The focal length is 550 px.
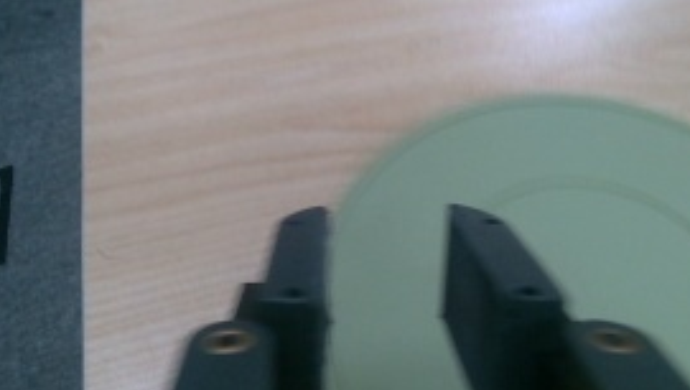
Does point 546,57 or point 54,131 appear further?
point 54,131

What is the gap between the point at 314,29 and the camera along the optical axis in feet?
0.75

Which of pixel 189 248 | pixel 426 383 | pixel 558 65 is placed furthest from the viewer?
pixel 558 65

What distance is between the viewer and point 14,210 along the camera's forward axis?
39.25 inches

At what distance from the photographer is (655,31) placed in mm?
221

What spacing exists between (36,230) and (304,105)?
0.94 metres

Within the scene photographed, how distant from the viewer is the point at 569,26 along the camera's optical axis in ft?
0.74

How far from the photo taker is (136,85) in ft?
0.71

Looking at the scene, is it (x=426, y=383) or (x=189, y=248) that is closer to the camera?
(x=426, y=383)

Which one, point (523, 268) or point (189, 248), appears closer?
point (523, 268)

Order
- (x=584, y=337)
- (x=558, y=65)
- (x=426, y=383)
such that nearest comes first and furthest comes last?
(x=584, y=337) < (x=426, y=383) < (x=558, y=65)

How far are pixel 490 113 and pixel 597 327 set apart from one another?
0.14 meters

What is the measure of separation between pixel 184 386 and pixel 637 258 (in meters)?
0.15

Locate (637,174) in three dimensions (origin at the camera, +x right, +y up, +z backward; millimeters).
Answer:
(94, 6, -181)

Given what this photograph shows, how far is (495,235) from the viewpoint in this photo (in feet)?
0.31

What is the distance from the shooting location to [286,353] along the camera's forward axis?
75mm

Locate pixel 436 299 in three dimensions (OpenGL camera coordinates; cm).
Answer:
(2.7, -3.1, -16.4)

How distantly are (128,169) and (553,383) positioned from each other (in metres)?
0.16

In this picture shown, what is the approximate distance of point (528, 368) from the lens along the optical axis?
7.6 centimetres

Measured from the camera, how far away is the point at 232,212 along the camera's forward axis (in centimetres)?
18.3

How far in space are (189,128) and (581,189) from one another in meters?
0.14

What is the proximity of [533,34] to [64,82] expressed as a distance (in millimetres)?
1163

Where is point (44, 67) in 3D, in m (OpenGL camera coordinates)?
(-0.650, 0.274, -1.186)
